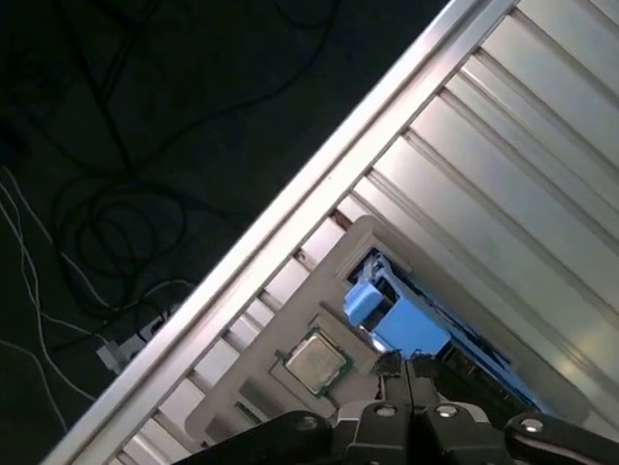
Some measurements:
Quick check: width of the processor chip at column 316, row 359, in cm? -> approximately 3.7 cm
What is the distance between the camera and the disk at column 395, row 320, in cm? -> approximately 19.9 cm
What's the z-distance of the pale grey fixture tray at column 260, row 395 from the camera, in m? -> approximately 0.340 m
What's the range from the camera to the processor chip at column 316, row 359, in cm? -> approximately 33.6 cm
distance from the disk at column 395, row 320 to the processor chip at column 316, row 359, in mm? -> approximately 157 mm
